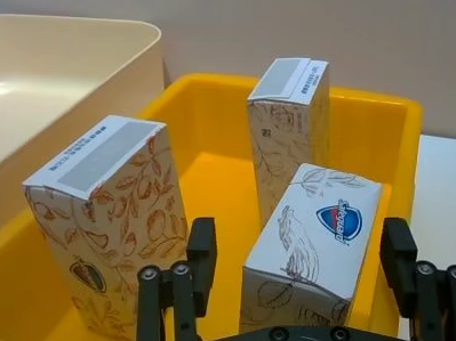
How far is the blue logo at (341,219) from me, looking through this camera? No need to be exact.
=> Its depth is about 16 cm.
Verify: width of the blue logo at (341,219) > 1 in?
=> No.
